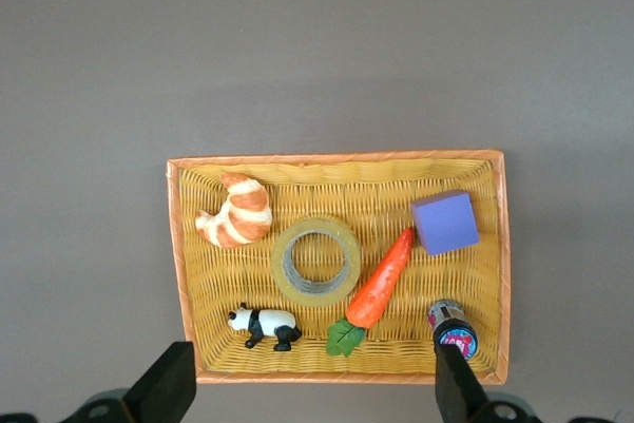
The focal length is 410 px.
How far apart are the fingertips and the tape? 38.8 cm
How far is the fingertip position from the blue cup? not visible
